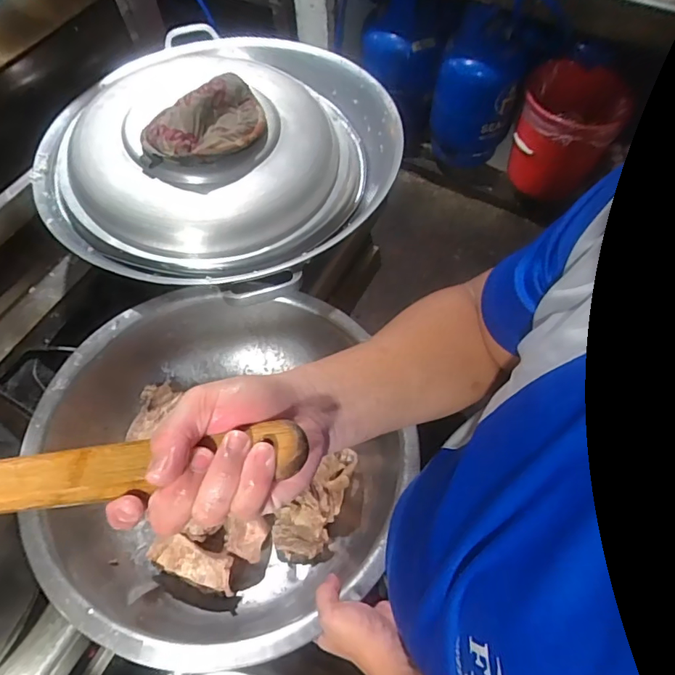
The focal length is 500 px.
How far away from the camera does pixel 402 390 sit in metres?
0.380

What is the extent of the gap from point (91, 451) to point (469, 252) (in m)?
1.639

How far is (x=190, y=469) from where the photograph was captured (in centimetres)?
28.4

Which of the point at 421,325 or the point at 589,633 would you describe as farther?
the point at 421,325

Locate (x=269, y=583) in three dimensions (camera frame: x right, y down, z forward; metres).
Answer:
(-0.088, 0.318, 0.647)

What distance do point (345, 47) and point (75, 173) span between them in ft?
4.142

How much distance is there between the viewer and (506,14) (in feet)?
4.484

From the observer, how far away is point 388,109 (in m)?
0.815

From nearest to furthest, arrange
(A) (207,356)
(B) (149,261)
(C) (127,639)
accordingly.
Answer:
(C) (127,639), (B) (149,261), (A) (207,356)

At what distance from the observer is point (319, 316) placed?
70.8cm

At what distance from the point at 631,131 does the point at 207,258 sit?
5.201 feet

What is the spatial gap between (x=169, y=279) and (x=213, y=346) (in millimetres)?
139

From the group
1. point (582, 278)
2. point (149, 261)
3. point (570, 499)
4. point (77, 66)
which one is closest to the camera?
point (570, 499)

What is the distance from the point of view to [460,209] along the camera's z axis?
1908 mm

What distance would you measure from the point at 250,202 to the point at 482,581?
55.9cm

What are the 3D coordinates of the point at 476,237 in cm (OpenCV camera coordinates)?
(50.0, -35.9, 179.8)

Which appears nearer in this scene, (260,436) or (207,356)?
(260,436)

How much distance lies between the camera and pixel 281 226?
0.718 m

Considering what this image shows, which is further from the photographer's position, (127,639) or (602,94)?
(602,94)

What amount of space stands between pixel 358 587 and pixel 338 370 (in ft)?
1.009

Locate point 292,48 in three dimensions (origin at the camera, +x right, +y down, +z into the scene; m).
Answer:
(-0.083, -0.531, 0.920)

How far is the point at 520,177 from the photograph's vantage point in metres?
1.700

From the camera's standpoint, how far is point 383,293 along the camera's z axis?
1817 millimetres
